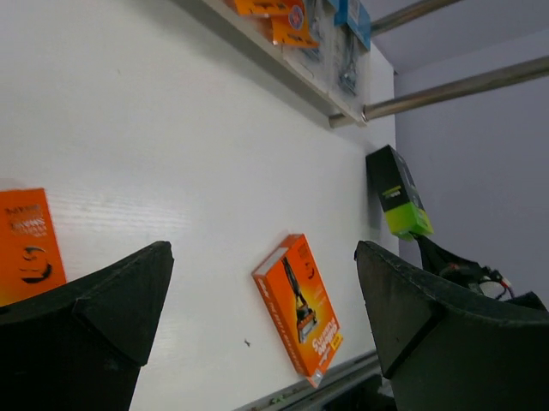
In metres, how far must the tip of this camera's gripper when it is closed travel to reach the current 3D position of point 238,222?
0.26

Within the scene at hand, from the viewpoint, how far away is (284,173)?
0.49 meters

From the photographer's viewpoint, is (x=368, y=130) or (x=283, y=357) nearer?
(x=283, y=357)

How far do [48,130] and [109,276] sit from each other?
0.22m

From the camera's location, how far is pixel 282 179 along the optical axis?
1.581 ft

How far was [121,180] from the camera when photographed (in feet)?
0.98

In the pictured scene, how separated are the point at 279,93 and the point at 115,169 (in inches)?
11.00

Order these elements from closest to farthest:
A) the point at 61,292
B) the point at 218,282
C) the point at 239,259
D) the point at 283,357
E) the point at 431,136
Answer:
the point at 61,292, the point at 218,282, the point at 239,259, the point at 283,357, the point at 431,136

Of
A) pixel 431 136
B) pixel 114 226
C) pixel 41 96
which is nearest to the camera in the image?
pixel 41 96

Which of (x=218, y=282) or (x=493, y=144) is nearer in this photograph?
(x=218, y=282)

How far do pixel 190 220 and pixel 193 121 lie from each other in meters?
0.11

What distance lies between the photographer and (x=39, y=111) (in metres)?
0.25

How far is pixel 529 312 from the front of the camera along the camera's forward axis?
6.9 centimetres

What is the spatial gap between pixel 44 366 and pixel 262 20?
0.38 m

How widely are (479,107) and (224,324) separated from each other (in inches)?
30.71

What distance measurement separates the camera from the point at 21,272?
0.21m

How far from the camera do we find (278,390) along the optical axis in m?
0.44

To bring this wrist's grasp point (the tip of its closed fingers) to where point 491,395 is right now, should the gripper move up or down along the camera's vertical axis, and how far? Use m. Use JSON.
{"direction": "down", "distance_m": 0.019}

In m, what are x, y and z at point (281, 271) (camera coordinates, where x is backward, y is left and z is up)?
(-0.425, -0.006, -0.078)

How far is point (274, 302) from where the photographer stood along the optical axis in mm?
420

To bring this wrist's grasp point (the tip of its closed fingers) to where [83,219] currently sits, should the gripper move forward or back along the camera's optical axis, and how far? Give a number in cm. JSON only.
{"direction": "forward", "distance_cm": 12.1}

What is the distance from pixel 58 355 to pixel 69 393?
1.2cm

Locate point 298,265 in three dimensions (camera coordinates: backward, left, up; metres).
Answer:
(-0.454, -0.030, -0.074)

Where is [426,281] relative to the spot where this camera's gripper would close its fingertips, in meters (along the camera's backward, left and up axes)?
(0.054, -0.048, -0.004)

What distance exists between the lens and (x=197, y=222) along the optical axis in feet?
1.18

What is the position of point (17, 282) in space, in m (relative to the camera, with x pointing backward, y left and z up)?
(-0.213, 0.166, -0.046)
